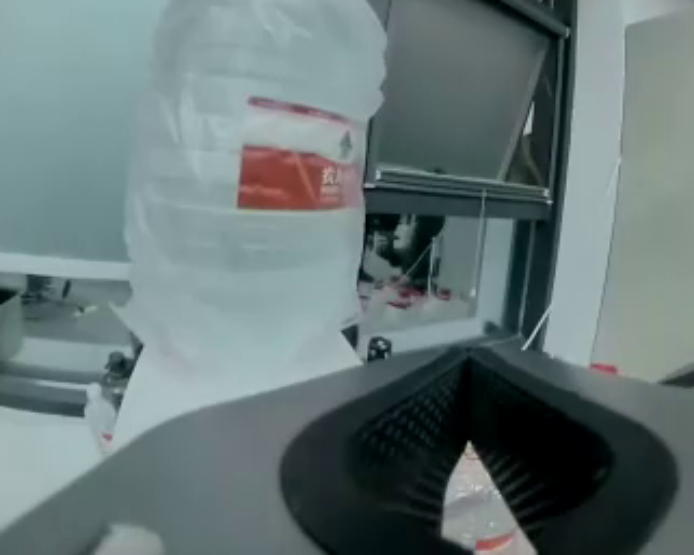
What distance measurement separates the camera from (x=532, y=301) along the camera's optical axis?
4.328 ft

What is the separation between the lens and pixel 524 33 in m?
0.927

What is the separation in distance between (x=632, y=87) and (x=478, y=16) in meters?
0.656

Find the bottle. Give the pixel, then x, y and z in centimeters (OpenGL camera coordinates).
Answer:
(262, 184), at (-7.7, 7.9, -29.3)

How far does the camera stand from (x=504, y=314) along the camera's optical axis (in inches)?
58.05

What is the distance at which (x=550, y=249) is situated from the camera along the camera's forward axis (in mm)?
1189

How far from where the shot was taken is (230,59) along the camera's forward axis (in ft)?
0.830

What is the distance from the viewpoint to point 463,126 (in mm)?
1013

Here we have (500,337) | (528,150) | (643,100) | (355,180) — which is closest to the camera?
(355,180)

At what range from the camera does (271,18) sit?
0.799 feet

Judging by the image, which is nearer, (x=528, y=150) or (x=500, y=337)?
(x=528, y=150)

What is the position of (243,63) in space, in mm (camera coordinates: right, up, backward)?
(-102, 176, -255)

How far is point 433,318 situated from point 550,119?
998mm

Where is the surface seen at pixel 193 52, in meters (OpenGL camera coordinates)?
(-0.151, 0.184, -0.254)

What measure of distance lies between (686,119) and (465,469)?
125.0 cm

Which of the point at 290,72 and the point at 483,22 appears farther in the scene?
the point at 483,22

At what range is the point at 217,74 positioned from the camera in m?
0.257

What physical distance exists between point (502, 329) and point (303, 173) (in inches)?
57.05
